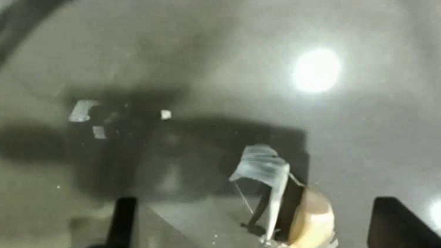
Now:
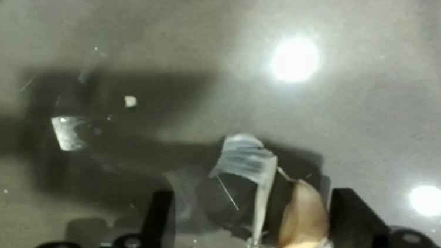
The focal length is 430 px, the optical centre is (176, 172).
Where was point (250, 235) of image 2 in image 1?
[264, 232]
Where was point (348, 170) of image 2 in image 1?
[353, 178]
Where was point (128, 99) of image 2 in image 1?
[164, 113]
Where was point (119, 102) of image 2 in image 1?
[154, 115]
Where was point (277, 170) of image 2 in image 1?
[289, 176]
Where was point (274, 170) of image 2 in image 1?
[286, 176]
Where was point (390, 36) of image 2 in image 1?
[390, 62]
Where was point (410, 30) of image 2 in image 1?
[407, 57]
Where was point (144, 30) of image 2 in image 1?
[179, 56]
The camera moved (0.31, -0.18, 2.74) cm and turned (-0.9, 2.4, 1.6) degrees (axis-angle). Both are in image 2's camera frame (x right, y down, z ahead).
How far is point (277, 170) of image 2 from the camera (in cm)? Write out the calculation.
Same point in image 1: (289, 176)
Lens distortion: small
Without the rotation = (289, 176) rotated by (0.9, -2.4, -1.6) degrees = (270, 166)
Disparity in x = 270 - 277 = -7 px, too small to triangulate
Estimated depth ≈ 16.7 cm
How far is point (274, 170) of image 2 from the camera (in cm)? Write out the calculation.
Same point in image 1: (286, 176)
Lens distortion: small
Without the rotation = (286, 176) rotated by (0.9, -2.4, -1.6) degrees = (267, 166)
Disparity in x = 267 - 274 = -7 px, too small to triangulate
Estimated depth ≈ 16.4 cm
